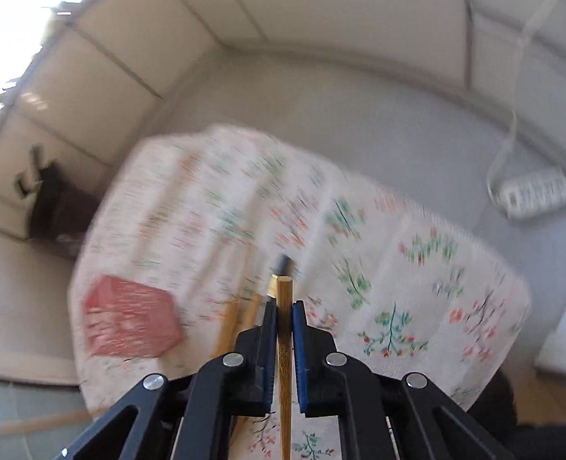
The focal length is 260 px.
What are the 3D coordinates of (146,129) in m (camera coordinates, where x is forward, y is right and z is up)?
(1.051, -0.657, 0.499)

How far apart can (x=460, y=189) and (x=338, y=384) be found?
514 millimetres

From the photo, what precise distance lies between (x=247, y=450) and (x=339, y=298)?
18.5cm

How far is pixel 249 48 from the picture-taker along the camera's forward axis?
3.075 ft

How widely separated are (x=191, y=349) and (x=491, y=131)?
0.72m

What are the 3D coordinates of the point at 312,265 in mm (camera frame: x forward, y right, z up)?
(229, 26, -32)

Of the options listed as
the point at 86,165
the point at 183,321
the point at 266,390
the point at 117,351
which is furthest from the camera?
the point at 86,165

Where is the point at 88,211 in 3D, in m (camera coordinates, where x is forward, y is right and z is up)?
(0.839, -0.806, 0.091)

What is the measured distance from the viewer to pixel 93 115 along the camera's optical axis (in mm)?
813

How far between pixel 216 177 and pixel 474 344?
1.109 ft

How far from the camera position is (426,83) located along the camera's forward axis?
1.714 ft

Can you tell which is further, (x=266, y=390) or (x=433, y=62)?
(x=433, y=62)

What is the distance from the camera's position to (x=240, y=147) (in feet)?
1.07

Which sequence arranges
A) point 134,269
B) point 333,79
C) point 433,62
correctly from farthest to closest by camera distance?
1. point 333,79
2. point 433,62
3. point 134,269

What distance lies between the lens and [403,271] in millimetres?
191

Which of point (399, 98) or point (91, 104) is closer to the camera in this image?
point (399, 98)

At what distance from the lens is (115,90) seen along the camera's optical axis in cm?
81.8

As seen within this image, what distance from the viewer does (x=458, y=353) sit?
14.7 centimetres

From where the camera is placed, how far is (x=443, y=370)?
0.482ft

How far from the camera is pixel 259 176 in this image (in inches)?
11.32

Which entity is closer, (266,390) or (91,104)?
(266,390)

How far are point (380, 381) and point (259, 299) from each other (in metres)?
0.18

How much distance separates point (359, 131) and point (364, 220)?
44.2cm
